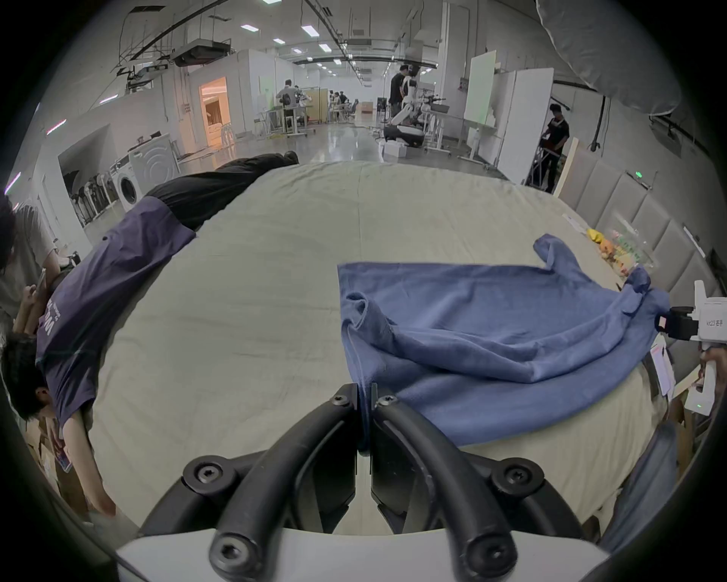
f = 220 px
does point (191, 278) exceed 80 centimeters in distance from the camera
no
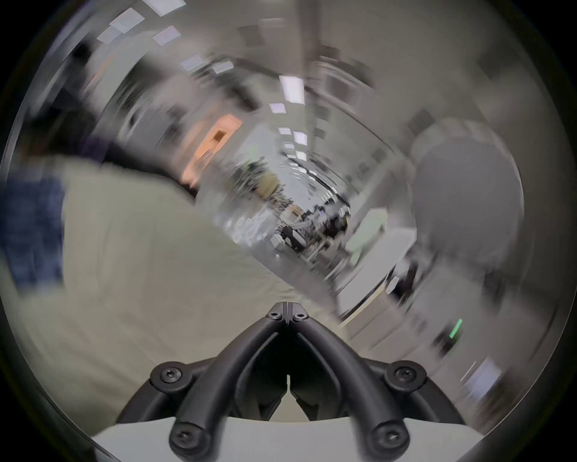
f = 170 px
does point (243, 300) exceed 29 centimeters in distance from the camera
yes
